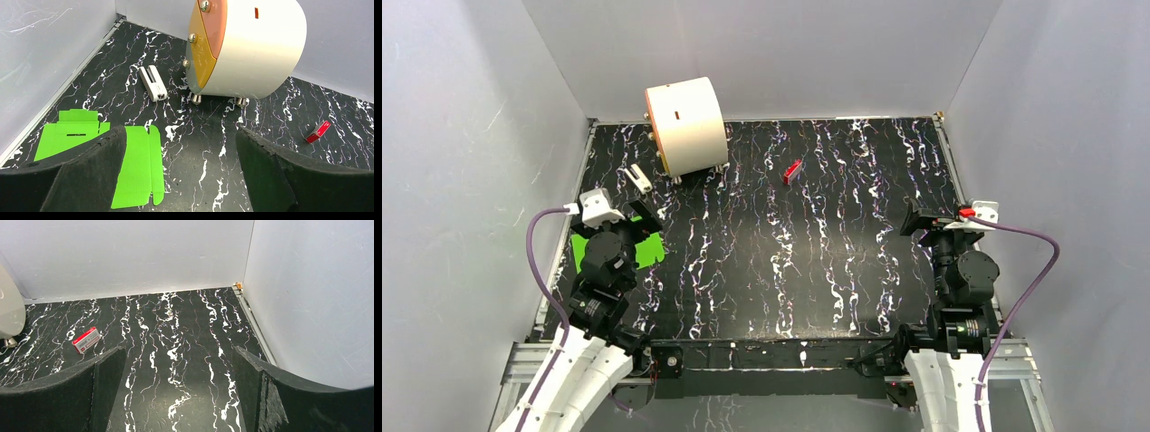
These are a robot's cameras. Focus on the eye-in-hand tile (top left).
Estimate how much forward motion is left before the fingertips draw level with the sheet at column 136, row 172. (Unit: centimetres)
5.6 cm

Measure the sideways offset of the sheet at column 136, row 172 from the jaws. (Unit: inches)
3.4 in left

